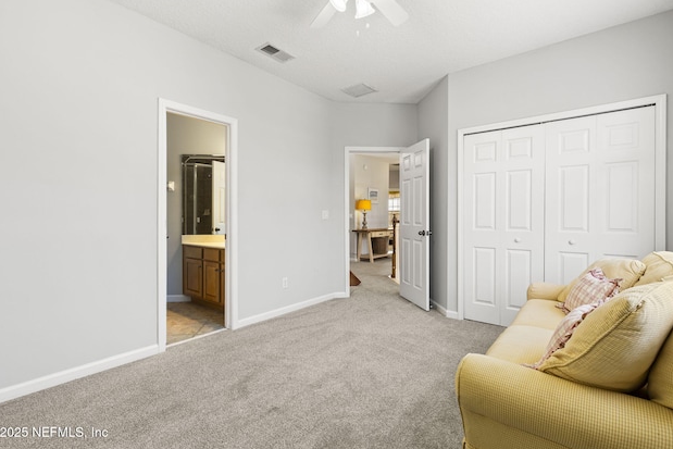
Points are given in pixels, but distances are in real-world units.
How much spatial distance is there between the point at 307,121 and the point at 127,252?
2.55m

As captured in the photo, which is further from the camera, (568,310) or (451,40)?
(451,40)

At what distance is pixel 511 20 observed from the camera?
268 centimetres

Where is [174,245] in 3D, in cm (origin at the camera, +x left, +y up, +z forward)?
(214, -27, 442)

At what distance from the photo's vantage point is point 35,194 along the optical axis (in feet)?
6.92

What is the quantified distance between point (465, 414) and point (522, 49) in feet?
10.9

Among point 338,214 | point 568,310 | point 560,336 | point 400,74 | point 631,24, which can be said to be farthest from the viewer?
point 338,214

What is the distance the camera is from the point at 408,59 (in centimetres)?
337

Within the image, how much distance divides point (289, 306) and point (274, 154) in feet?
5.77

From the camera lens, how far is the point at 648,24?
2.65 meters

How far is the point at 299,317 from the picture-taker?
3.69m

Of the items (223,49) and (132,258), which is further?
(223,49)

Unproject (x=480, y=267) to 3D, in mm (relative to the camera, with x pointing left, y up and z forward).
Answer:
(-1533, -463, 3582)

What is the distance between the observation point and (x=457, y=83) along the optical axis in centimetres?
366

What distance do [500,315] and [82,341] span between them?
3.62 meters

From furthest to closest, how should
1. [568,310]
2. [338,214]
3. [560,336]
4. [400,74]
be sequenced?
[338,214], [400,74], [568,310], [560,336]

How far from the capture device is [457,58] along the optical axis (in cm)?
335

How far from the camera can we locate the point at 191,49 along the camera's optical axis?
297cm

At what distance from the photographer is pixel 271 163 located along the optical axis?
3.72 meters

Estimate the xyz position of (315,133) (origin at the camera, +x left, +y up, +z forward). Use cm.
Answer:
(27, 119, 434)

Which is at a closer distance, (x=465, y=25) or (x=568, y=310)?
(x=568, y=310)

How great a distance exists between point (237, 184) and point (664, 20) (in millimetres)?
3819

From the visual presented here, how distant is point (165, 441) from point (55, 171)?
1.82 meters
